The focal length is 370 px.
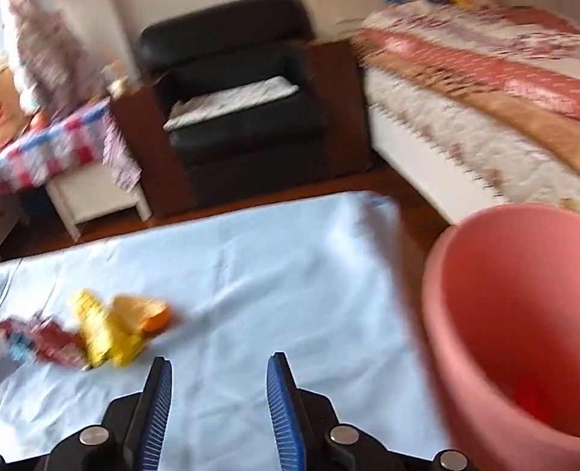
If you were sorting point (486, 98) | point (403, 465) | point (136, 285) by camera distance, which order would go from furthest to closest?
point (486, 98)
point (136, 285)
point (403, 465)

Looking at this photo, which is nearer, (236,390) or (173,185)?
(236,390)

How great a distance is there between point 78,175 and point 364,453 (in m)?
1.590

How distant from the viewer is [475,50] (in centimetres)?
75.5

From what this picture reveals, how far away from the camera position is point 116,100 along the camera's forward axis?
117.6cm

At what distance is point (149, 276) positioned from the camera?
0.349m

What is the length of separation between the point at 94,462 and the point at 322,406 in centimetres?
6.0

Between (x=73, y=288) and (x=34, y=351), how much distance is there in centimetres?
12.0

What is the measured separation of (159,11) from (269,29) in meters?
0.596

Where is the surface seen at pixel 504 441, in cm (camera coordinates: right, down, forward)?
(12.6, 10.7, 15.8)

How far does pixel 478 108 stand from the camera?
694 mm

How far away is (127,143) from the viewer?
1.262 metres

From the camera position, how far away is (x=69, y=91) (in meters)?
1.508

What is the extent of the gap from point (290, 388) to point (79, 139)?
1.458m

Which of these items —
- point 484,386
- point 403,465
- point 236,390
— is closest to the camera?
point 403,465

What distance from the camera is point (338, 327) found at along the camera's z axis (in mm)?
261

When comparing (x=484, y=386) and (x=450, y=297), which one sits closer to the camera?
(x=484, y=386)

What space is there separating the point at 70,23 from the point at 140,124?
92.2cm

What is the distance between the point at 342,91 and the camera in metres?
1.296

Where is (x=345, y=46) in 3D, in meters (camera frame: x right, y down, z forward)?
(0.222, -0.673, 1.203)

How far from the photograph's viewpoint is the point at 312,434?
0.264ft

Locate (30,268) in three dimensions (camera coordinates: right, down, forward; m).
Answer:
(-0.327, 0.036, 0.388)

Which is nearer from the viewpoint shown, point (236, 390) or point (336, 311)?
point (236, 390)
